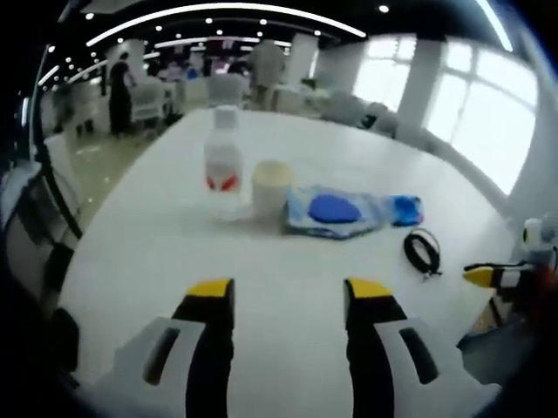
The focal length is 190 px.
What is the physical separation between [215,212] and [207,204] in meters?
0.028

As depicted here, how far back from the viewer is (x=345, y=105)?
204.5cm

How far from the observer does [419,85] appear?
6.235 ft

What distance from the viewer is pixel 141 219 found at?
0.245 meters

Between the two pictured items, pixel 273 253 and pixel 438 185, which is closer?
pixel 273 253

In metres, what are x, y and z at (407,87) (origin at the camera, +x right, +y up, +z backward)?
(2.029, 1.958, -2.143)

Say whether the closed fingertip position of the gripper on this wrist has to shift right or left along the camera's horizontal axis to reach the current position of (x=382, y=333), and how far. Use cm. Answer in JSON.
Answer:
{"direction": "right", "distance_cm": 3.9}

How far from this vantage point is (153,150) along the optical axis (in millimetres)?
429

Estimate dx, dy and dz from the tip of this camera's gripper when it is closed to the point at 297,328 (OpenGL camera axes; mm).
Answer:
(15, -92, -53)

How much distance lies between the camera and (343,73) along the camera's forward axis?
380.6cm

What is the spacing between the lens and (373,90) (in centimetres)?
303.1

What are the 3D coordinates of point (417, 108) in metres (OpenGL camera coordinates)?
(2.064, 1.515, -2.092)

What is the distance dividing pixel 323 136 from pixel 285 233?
23.86 inches

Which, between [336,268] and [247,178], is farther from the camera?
[247,178]

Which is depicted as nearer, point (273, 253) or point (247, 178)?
point (273, 253)

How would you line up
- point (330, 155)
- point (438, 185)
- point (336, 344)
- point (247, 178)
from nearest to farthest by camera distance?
point (336, 344)
point (247, 178)
point (330, 155)
point (438, 185)

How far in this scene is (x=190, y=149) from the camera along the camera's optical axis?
45.9 centimetres

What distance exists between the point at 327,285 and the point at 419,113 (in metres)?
3.121

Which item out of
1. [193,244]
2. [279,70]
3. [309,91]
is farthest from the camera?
[309,91]

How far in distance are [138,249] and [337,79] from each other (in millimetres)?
5386

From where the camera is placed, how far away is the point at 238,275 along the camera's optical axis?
0.719ft

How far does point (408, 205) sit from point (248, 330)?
1.411ft

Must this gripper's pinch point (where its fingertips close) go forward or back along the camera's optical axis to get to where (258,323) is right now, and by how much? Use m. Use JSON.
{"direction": "forward", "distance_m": 0.051}

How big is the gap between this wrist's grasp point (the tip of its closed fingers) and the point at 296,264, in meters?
0.132

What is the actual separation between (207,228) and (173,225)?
61 millimetres

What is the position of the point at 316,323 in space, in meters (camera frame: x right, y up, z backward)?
(0.036, -0.142, -0.185)

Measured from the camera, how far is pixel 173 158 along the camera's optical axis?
406 mm
